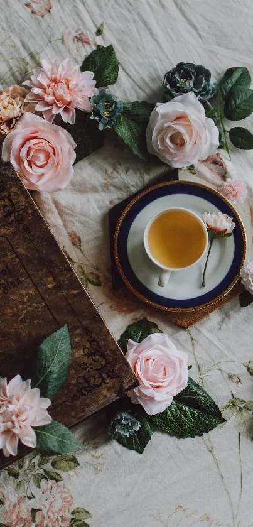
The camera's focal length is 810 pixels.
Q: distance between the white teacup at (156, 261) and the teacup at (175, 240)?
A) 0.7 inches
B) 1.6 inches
B
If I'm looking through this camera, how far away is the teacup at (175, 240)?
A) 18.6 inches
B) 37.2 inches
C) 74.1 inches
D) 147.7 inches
B
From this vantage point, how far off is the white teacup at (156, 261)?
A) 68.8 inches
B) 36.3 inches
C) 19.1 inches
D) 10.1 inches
B
